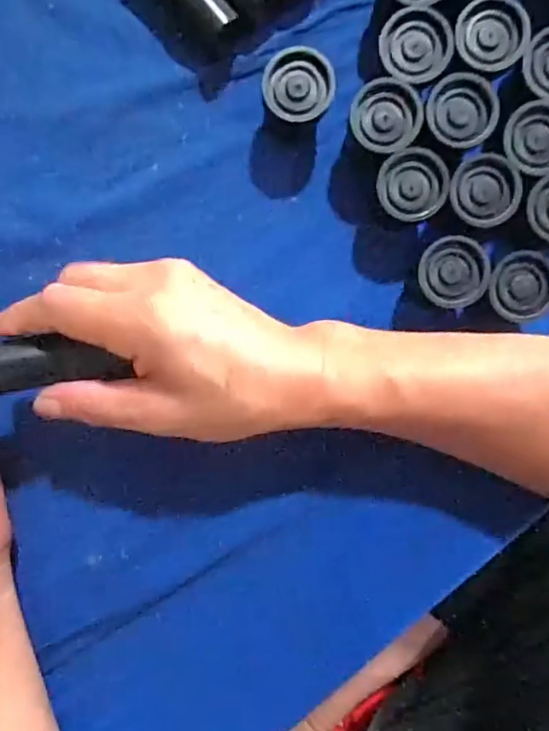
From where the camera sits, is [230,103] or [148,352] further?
[230,103]

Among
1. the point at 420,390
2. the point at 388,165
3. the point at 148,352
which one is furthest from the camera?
the point at 388,165

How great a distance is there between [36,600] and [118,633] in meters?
0.052

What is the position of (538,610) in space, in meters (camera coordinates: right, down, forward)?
(0.214, 0.202, 0.459)

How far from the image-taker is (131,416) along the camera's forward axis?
0.245 m

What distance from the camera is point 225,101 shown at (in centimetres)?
31.3

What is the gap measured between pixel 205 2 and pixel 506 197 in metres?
0.182

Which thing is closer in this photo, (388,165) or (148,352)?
(148,352)

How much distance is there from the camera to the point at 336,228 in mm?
322

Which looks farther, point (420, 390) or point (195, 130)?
point (195, 130)

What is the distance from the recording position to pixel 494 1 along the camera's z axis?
0.293 metres

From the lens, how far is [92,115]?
0.310 meters

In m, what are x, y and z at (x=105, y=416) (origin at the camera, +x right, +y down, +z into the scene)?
(-0.078, 0.024, 0.246)

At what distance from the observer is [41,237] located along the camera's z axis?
307mm

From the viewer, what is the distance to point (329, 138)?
0.320 meters

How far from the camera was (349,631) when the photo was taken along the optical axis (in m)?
0.337

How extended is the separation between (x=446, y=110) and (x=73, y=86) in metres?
0.199

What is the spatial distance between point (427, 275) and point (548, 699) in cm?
37.3

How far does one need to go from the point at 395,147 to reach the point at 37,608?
0.320 metres

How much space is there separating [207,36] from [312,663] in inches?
14.34

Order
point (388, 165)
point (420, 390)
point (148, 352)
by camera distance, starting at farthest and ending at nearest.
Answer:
point (388, 165) > point (420, 390) > point (148, 352)

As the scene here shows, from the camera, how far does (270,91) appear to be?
288 mm

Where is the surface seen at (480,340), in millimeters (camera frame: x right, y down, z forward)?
(100, -11, 283)
